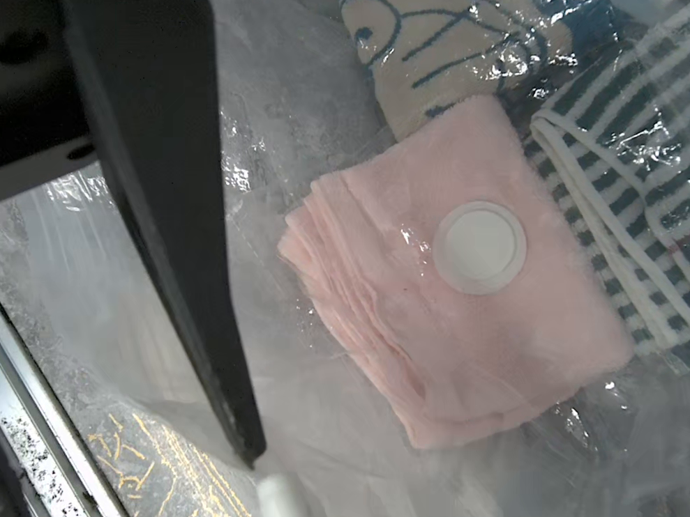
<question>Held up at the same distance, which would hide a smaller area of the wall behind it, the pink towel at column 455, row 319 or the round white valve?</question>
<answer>the round white valve</answer>
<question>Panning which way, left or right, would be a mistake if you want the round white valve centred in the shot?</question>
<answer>left</answer>
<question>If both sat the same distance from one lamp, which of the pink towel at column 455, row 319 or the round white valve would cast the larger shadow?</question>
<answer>the pink towel</answer>
